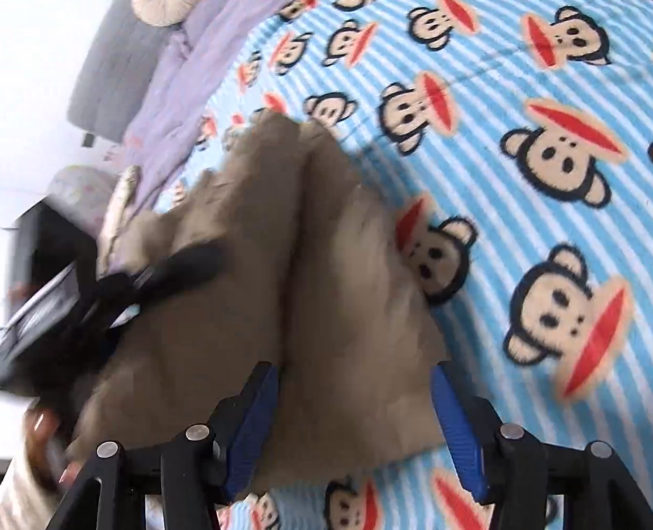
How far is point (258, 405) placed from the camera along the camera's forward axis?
0.09 metres

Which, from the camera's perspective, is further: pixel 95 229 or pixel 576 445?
pixel 95 229

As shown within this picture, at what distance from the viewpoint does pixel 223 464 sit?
0.213 feet

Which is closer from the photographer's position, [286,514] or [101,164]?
[286,514]

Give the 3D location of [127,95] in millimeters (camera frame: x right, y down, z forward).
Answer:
(-1089, -923, 1339)

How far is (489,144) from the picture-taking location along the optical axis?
19.5cm

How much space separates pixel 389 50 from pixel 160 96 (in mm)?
1263

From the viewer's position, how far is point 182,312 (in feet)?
0.47

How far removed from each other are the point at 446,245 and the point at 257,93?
37.5 cm

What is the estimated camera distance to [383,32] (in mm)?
281

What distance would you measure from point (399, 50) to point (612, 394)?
1.067ft

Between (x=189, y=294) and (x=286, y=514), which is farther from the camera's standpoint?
(x=286, y=514)

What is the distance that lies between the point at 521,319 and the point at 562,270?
39 millimetres

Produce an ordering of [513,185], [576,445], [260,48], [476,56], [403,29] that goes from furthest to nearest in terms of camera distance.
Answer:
[260,48] > [403,29] > [476,56] > [513,185] > [576,445]

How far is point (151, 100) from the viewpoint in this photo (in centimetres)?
120.5

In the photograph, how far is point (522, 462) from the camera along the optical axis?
0.06 m

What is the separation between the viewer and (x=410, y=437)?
15.7cm

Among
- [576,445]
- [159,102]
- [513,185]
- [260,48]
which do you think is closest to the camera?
[576,445]

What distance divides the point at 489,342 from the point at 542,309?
0.04 m

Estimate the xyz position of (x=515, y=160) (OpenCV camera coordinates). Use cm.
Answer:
(12.3, -7.2, 18.2)

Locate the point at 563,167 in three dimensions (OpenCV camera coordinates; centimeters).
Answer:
(14.7, -6.5, 15.8)

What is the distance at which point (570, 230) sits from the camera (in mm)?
151

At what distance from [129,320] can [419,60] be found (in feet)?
0.97
